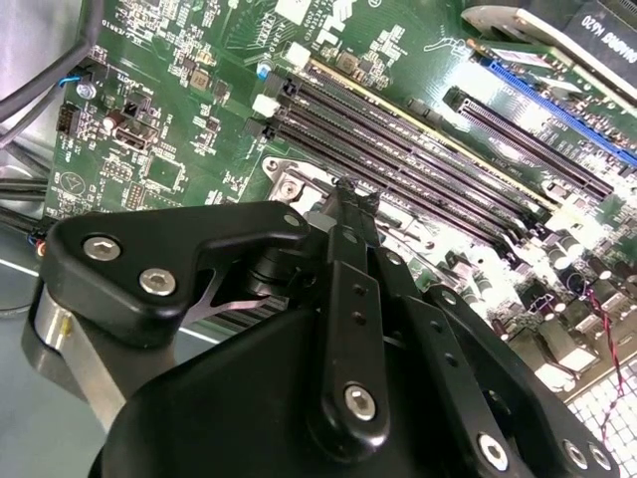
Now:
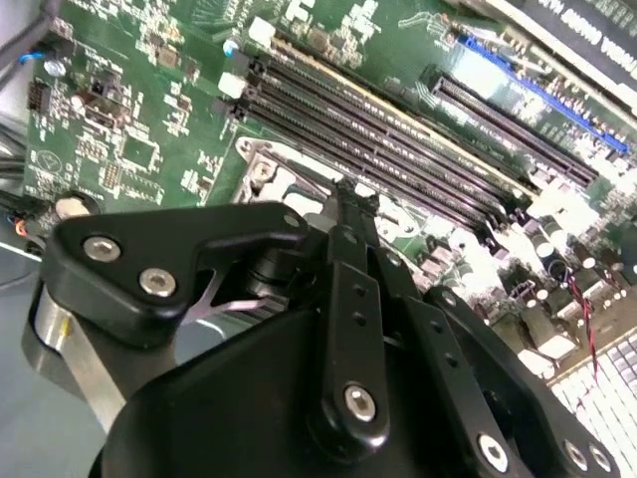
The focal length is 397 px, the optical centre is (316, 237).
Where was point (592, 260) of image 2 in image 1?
[609, 272]
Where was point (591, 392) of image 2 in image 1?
[616, 405]
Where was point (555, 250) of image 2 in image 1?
[571, 263]
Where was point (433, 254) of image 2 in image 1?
[453, 270]
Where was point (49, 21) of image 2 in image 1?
[88, 46]
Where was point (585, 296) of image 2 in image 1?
[603, 308]
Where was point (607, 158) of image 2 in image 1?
[620, 174]
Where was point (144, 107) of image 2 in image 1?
[173, 128]
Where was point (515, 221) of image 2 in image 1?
[534, 235]
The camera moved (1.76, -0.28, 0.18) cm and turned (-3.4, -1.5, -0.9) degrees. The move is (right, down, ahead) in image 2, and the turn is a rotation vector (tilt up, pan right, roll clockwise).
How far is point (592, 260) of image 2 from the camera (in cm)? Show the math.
In image 1: (609, 272)
Lens distortion: small
With the camera's turn undone = (609, 272) rotated by (3.4, 1.5, 0.9) degrees = (624, 254)
Shift in x = 624 - 592 = 32 px
Pixels from centre = 624 - 316 = 308 px
Depth = (focal length * move right - pixels from centre * move ahead) / shift = (397 * 1.76 - 308 * 0.18) / 32 = (698.72 - 55.44) / 32 = 643.28 / 32 = 20.1 cm
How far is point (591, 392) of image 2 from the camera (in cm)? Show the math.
In image 1: (616, 405)
Lens distortion: small
With the camera's turn undone = (616, 405) rotated by (3.4, 1.5, 0.9) degrees = (623, 386)
Shift in x = 623 - 591 = 32 px
Pixels from centre = 623 - 316 = 307 px
Depth = (focal length * move right - pixels from centre * move ahead) / shift = (397 * 1.76 - 307 * 0.18) / 32 = (698.72 - 55.26) / 32 = 643.46 / 32 = 20.1 cm
